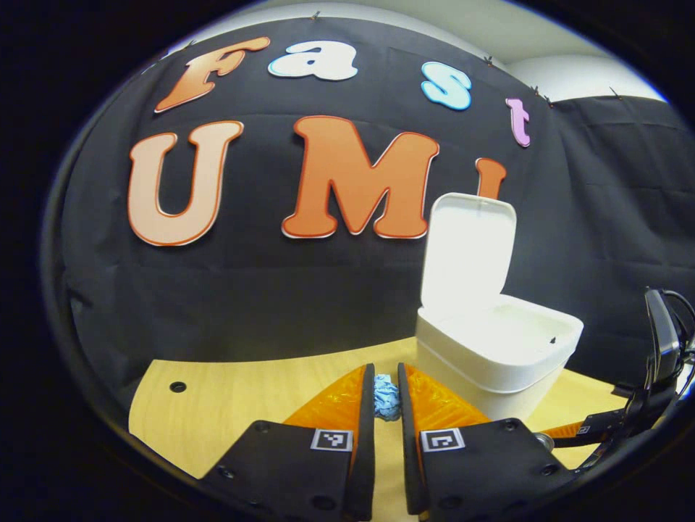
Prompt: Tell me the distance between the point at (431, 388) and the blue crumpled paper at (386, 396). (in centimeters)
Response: About 2.7 cm, straight-line.

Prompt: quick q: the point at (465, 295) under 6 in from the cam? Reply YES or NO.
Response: NO

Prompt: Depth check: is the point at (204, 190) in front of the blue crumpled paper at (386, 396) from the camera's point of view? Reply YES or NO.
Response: NO

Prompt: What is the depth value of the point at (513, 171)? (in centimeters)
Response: About 61.7 cm from the camera.

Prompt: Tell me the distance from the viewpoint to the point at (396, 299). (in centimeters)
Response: I'd estimate 63.1 cm.

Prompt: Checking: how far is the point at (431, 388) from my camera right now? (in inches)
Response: Approximately 4.0 in.

